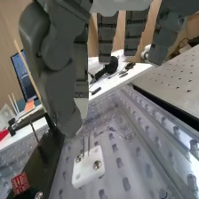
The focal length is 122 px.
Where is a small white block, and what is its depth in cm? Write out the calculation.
Pixel: (84, 172)
Opposite edges: (72, 175), (103, 158)
Size in pixels = √((103 - 72)² + (175 - 158)²) = 35 px
True size ≈ 4.1 cm
Depth = focal length · true size / size in pixels = 122 · 4.1 / 35 = 14.3 cm
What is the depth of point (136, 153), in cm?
14.3
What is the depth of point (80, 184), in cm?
13.7
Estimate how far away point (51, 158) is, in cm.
19.9
